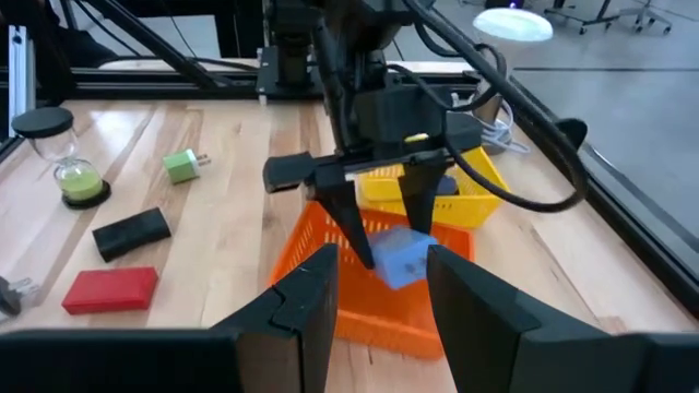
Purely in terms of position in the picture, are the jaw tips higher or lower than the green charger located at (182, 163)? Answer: lower
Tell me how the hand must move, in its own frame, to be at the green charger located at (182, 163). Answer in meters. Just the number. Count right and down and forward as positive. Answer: -0.206, 0.050, 0.306
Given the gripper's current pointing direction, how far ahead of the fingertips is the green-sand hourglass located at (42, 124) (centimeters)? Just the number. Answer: 23.3
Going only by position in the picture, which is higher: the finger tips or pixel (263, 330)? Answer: the finger tips
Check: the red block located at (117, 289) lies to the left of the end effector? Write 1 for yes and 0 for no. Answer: 1
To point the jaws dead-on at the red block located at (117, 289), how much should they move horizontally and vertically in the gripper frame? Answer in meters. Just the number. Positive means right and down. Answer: -0.206, 0.119
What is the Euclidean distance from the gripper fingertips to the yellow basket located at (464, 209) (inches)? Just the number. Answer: 10.9
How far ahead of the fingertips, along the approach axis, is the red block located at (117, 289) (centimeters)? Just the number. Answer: 15.4
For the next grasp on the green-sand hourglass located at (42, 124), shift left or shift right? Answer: left
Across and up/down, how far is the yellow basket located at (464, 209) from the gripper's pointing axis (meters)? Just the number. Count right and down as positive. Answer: 0.107, 0.082
